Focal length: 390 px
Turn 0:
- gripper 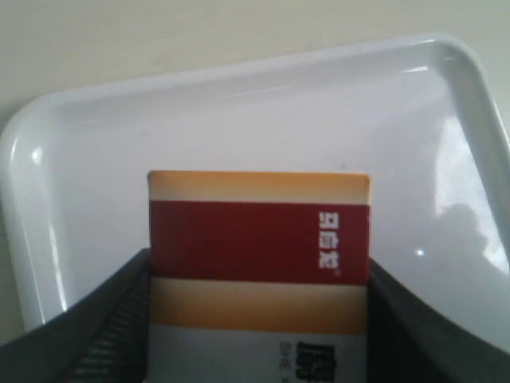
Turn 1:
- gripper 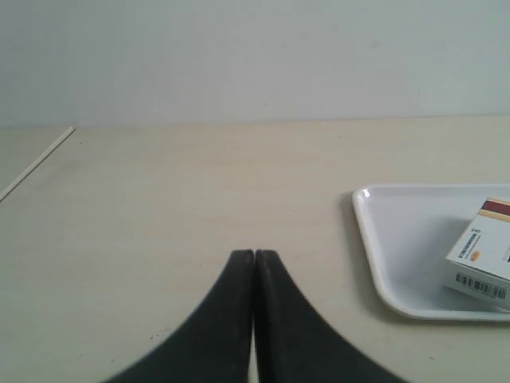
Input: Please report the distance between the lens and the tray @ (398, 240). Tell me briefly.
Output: Looks like 16.2 in.
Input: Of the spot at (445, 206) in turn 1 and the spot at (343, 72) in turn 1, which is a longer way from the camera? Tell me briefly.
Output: The spot at (343, 72) in turn 1 is further away.
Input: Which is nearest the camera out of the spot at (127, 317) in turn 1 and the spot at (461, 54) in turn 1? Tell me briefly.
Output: The spot at (127, 317) in turn 1 is in front.
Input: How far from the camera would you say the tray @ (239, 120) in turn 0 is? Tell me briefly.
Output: I'd say 8.3 in.
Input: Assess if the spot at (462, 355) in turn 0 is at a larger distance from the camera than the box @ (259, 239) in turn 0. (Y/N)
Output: N.
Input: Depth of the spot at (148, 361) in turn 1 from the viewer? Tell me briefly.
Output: 2.5 in, roughly.
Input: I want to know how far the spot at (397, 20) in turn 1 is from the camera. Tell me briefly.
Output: Close to 23.5 in.
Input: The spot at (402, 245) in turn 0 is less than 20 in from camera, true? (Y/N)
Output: Y.
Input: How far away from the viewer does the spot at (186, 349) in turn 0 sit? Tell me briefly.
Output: Approximately 3.9 in.
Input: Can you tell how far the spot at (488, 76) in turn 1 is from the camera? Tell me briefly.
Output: About 25.1 in from the camera.
